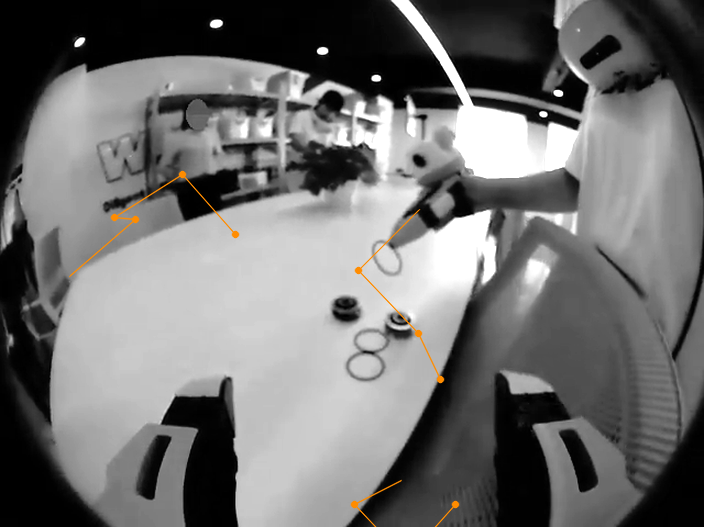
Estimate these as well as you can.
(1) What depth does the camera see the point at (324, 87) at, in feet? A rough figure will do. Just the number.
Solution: 10
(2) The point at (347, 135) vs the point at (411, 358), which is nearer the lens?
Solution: point at (411, 358)
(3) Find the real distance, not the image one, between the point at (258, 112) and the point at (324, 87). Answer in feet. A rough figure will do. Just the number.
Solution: 4
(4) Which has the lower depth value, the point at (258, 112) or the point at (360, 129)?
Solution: point at (258, 112)
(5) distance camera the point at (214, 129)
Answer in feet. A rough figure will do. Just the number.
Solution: 5
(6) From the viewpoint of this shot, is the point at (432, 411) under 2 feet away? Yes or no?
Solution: Yes.
